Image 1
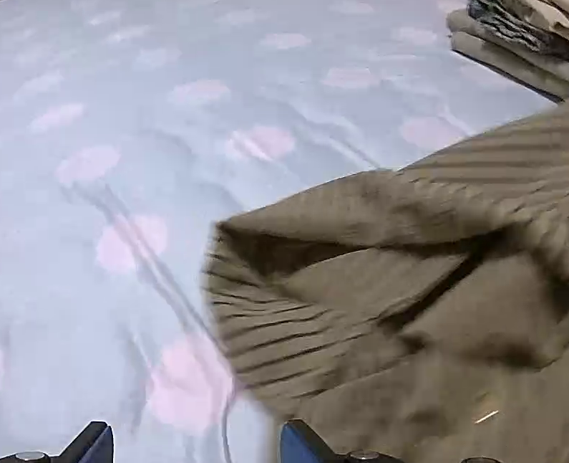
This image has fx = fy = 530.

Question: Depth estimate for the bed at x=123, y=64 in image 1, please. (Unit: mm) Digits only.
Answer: 711

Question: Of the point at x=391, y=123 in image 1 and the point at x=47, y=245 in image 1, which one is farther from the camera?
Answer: point at x=391, y=123 in image 1

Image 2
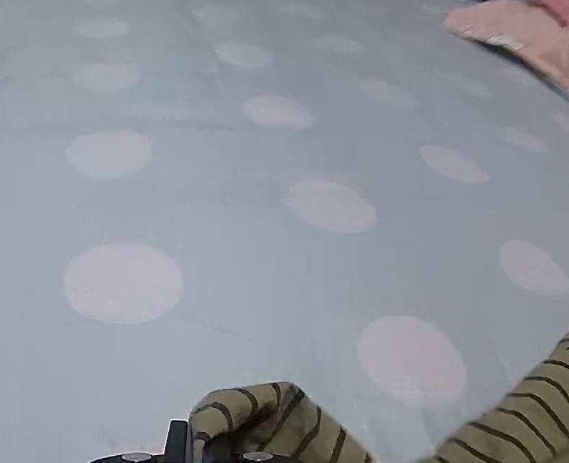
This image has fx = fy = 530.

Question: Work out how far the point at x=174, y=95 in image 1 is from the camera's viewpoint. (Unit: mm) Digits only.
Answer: 618

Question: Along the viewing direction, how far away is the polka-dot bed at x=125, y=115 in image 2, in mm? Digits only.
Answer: 445

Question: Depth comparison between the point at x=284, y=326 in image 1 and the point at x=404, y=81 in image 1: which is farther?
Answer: point at x=404, y=81 in image 1

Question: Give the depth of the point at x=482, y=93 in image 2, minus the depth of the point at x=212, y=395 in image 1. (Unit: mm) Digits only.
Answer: 378

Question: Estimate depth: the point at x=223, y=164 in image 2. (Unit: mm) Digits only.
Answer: 414

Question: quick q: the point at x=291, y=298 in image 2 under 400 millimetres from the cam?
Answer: Yes

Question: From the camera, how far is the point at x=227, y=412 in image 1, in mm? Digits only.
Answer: 306

